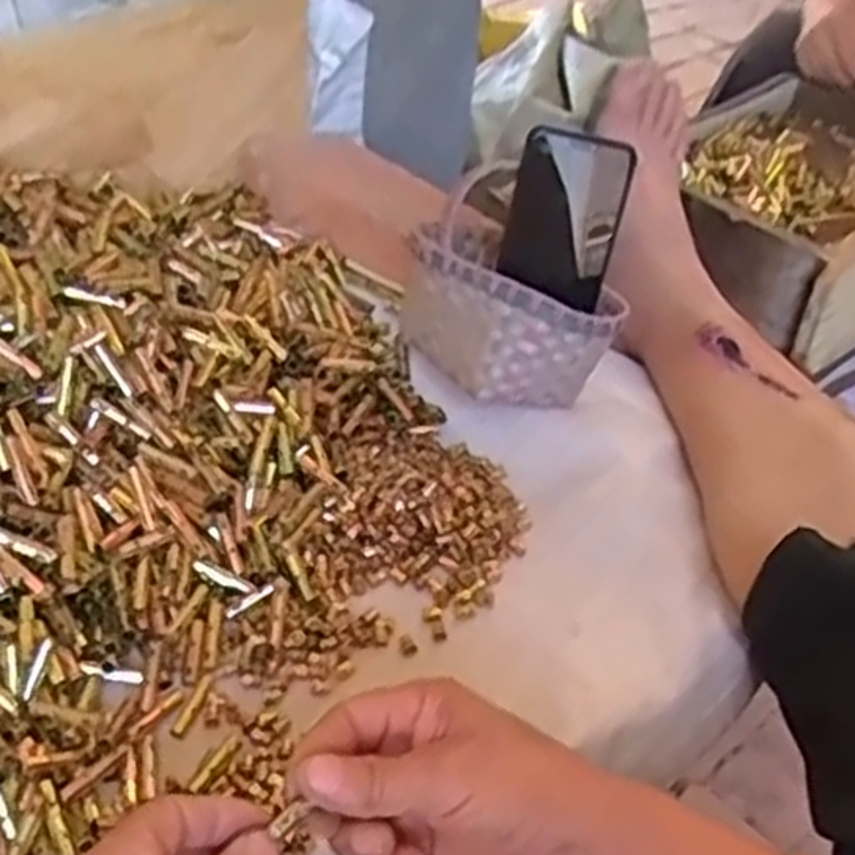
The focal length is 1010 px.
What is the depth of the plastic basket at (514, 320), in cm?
67.4
